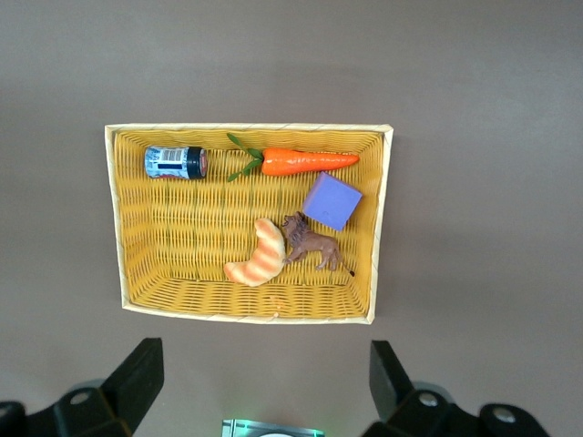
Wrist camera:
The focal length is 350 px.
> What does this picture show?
It shows a robot gripper's view of a yellow woven basket holding a handful of small items, including a toy lion and a carrot.
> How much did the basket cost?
The photo can't tell.
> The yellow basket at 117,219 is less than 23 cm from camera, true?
Nope
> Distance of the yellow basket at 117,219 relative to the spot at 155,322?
Roughly 21.1 cm in a straight line.
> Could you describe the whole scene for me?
A yellow woven basket with a pale rim sits on a plain grey surface, seen from above. Inside it are a carrot with a green top, a small cylindrical container with a barcode, a purple-blue block, a toy lion and a curved, striped piece that looks like a croissant. Two dark gripper fingers reach in from the bottom edge, with part of a teal-edged object between them.
